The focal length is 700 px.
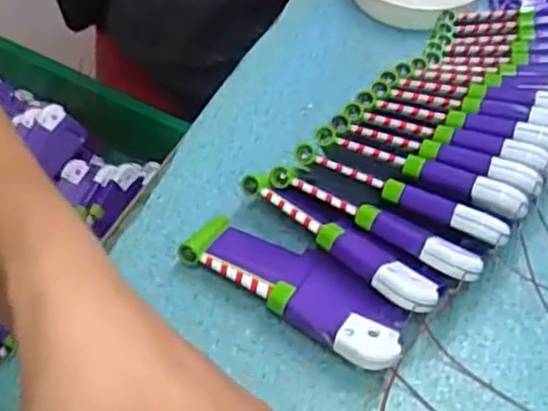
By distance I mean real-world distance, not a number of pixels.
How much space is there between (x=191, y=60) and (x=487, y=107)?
453 mm

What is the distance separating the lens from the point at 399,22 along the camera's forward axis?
0.532 m

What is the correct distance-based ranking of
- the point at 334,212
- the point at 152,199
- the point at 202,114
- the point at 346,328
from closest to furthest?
the point at 346,328
the point at 334,212
the point at 152,199
the point at 202,114

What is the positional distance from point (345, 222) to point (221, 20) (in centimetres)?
44.5

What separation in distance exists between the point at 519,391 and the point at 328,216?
0.411 ft

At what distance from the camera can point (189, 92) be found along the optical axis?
858mm

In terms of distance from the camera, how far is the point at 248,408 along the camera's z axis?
0.233 metres

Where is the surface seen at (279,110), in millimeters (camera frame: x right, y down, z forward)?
(4, -64, 466)

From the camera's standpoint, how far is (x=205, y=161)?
429 millimetres

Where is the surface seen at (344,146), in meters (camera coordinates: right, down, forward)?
(0.040, -0.034, 0.396)

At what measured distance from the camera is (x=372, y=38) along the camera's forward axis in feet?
1.713

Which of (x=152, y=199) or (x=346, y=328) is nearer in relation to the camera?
(x=346, y=328)

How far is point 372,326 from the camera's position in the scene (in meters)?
0.330

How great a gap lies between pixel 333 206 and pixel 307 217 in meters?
0.017

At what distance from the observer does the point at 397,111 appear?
0.414m

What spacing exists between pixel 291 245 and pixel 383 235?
0.052m

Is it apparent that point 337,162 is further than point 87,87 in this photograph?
No

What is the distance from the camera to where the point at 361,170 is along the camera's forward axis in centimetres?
38.3

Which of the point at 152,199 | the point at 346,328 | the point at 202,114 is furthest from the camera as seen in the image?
the point at 202,114

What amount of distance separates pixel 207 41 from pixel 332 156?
40.6cm

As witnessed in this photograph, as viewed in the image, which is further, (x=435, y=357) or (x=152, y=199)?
(x=152, y=199)

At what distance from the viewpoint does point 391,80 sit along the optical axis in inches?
17.01

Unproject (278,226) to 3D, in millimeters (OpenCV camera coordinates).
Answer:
(3, 11, 393)
